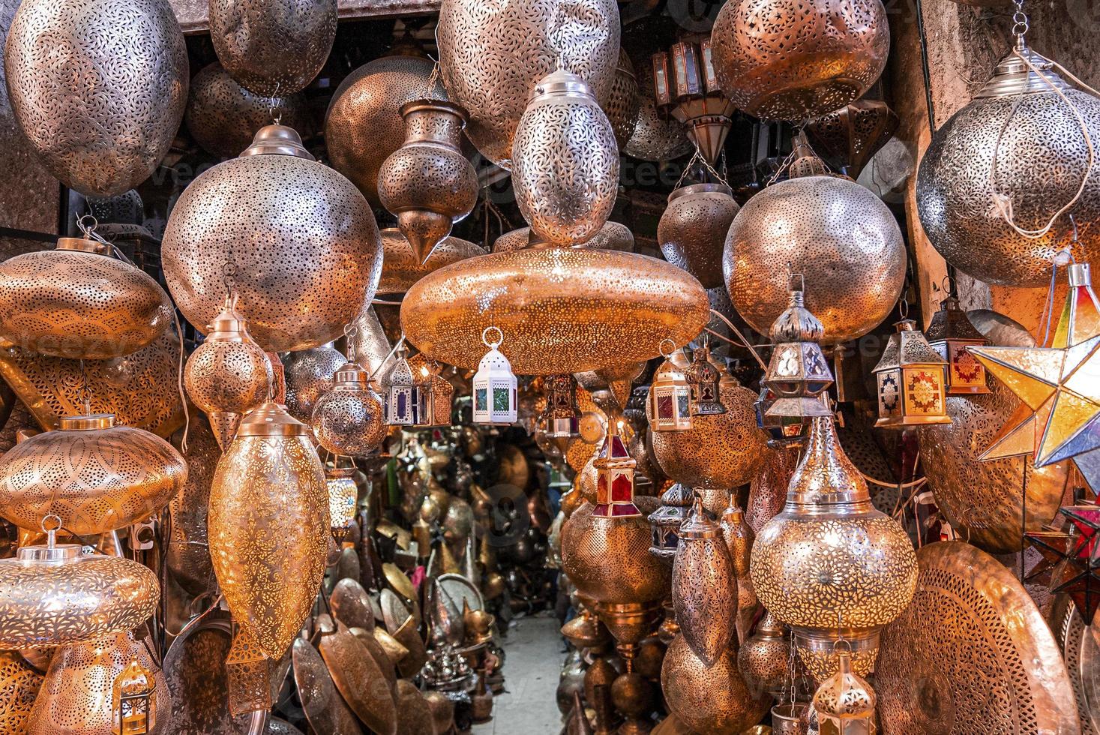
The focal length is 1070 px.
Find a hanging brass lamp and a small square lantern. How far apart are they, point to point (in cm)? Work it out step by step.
Hanging brass lamp: pixel (268, 526), depth ~ 169.3 cm
Small square lantern: pixel (911, 381), depth ~ 178.7 cm
Offset across the image ~ 107.2 cm
Depth offset = 178.7 - 169.3 = 9.4 cm
Straight-line distance = sqrt(offset across the image**2 + depth offset**2) = sqrt(107.2**2 + 9.4**2) = 107.6 cm
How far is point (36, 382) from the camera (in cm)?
209.3
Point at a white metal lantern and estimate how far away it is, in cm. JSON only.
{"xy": [494, 385], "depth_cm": 163.3}
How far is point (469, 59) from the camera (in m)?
1.783
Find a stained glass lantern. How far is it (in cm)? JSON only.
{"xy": [693, 94], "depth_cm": 225.7}
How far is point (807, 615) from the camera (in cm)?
161.2
